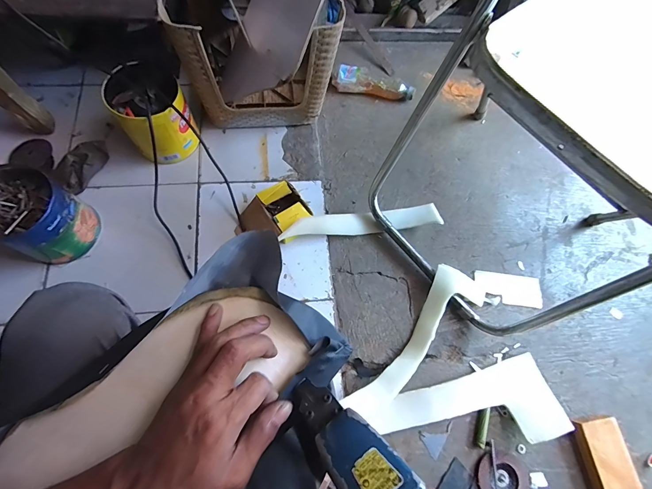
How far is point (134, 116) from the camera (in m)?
0.673
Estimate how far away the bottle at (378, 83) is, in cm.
92.2
